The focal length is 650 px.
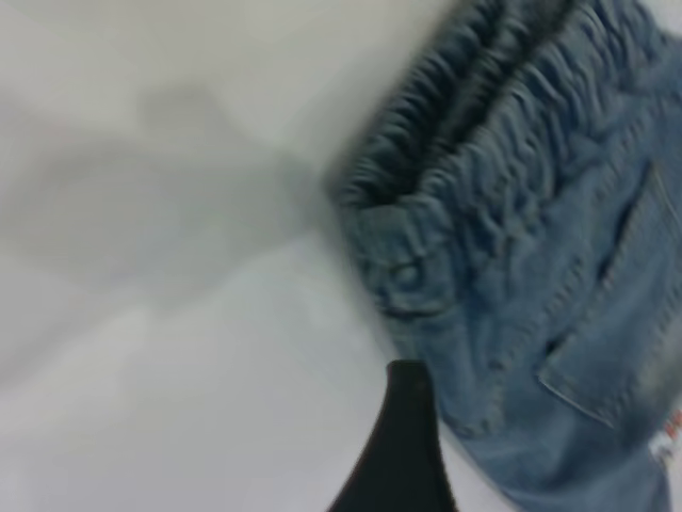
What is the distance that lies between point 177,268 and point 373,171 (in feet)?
0.23

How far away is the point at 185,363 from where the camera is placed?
0.603ft

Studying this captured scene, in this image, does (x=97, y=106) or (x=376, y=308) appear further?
(x=376, y=308)

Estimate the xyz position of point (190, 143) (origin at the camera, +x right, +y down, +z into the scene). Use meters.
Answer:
(-0.040, -0.030, 0.165)

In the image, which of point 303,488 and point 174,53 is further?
point 303,488

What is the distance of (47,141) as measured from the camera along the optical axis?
141mm

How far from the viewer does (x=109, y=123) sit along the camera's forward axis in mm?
150

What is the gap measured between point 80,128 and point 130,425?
0.262ft

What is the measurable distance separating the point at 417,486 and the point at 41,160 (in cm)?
10.7

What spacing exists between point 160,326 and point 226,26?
7.9 cm

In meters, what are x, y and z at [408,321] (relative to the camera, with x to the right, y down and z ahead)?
(0.022, 0.021, 0.236)

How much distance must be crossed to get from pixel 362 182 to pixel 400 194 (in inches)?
0.61

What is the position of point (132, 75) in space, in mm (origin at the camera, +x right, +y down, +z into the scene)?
(-49, -43, 150)

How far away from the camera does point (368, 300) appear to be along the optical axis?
0.762 ft

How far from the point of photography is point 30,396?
15.5cm

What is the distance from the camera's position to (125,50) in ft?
0.48

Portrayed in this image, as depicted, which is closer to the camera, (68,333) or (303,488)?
(68,333)

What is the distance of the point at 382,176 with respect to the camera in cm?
21.0

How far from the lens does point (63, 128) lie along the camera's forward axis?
0.14 m

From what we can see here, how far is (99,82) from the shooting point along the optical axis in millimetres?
146

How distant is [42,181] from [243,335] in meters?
0.07
